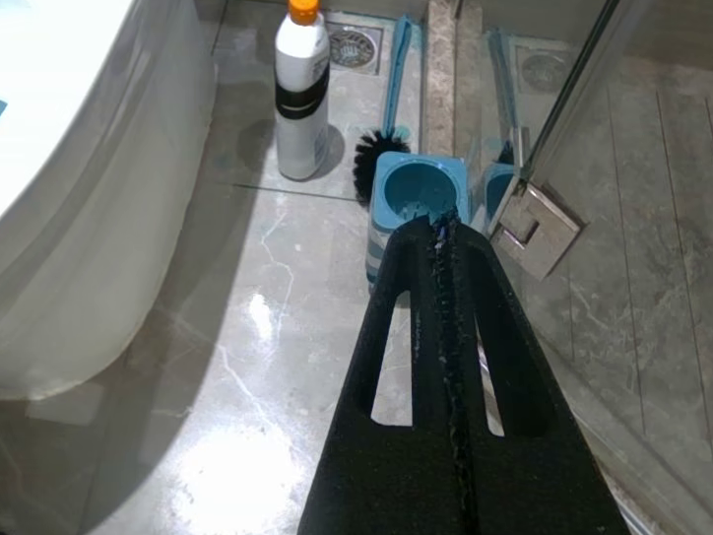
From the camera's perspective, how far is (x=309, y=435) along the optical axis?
71.5cm

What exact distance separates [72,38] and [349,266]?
45.8 centimetres

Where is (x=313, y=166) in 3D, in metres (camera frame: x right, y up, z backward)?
(-0.057, 0.138, -0.858)

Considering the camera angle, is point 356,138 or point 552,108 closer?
point 552,108

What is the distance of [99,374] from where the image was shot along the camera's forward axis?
0.72 m

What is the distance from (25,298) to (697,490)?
70.2 centimetres

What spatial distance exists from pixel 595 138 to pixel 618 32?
0.08m

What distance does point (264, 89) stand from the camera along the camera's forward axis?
3.036 ft

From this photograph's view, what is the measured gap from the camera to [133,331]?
0.72 m

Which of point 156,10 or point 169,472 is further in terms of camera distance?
point 169,472

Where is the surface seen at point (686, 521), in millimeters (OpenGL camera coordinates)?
(357, -274, -665)

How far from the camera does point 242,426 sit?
28.17 inches

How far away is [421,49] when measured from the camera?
981 mm

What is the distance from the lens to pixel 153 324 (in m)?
0.76

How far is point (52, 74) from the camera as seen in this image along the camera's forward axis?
422mm

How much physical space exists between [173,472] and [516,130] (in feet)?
1.64

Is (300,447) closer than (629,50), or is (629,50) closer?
(629,50)

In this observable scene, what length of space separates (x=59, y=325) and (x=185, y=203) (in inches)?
11.06

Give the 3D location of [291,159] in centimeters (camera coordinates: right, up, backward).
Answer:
(-8.5, 14.4, -83.9)

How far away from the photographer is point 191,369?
740 mm

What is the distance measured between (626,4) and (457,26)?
63.4 cm
